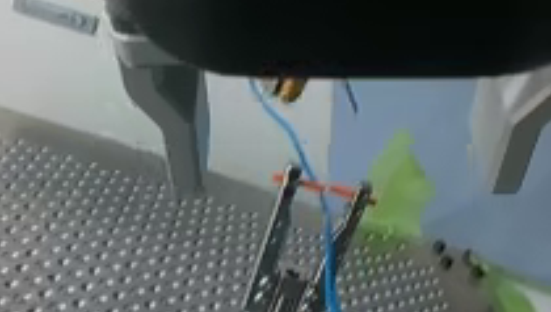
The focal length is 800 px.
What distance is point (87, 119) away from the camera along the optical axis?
3.844 feet

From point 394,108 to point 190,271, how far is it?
558mm

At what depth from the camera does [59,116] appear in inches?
46.16

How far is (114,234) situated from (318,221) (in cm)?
21.0

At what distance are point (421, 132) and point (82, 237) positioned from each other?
0.569 m

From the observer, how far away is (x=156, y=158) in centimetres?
71.3

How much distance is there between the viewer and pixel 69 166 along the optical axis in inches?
25.17

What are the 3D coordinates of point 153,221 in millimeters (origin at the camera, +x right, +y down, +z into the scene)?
(-92, 49, 600)

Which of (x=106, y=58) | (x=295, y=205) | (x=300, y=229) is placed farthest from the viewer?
(x=106, y=58)

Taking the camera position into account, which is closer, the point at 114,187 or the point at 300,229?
the point at 114,187

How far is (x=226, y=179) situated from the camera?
72.3 cm

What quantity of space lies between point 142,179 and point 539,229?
1.554 ft

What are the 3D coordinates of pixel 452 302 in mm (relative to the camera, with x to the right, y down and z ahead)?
(142, 118, 641)

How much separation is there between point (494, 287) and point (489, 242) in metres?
0.175

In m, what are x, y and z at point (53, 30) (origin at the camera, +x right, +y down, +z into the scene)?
(-0.316, -0.180, 1.139)

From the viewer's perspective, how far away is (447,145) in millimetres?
998

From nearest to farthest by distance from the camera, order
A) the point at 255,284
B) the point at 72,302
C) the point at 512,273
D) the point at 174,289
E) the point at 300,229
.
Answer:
1. the point at 255,284
2. the point at 72,302
3. the point at 174,289
4. the point at 300,229
5. the point at 512,273

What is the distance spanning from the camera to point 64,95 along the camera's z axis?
1.164 meters

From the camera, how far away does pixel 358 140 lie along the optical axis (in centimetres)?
97.6

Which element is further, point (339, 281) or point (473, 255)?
point (473, 255)

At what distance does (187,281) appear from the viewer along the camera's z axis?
1.762 ft

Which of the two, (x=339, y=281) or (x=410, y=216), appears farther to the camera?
(x=410, y=216)

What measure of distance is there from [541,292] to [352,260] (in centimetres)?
20.9
